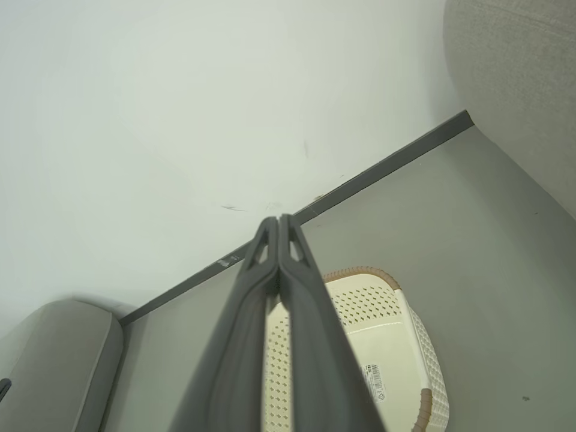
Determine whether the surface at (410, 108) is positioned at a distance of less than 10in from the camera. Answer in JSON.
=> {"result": false}
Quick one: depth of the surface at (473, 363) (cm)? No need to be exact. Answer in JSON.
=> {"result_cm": 42}
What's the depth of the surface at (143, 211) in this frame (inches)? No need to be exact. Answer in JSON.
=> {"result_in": 30}
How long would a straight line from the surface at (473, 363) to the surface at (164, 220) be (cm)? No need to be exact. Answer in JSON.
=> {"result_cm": 73}
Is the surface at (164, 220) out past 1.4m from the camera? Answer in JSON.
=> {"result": false}
